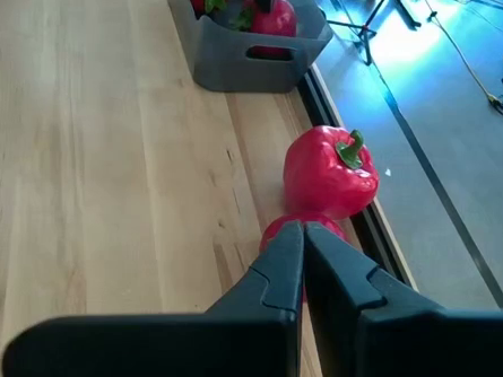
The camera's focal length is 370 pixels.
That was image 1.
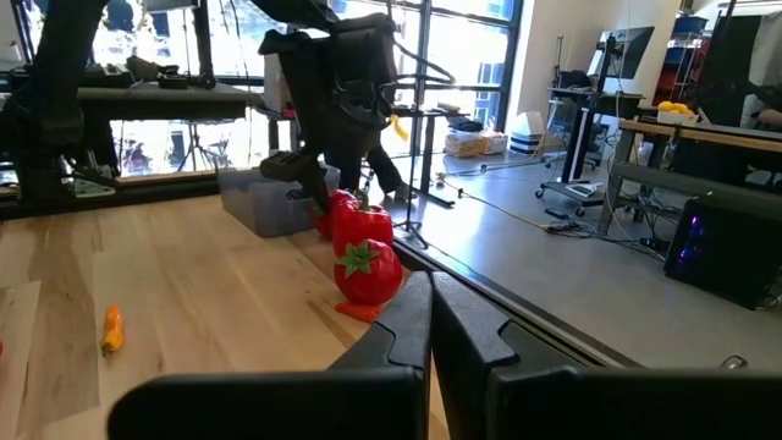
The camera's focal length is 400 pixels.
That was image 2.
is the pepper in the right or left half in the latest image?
left
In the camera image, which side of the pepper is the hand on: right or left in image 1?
left
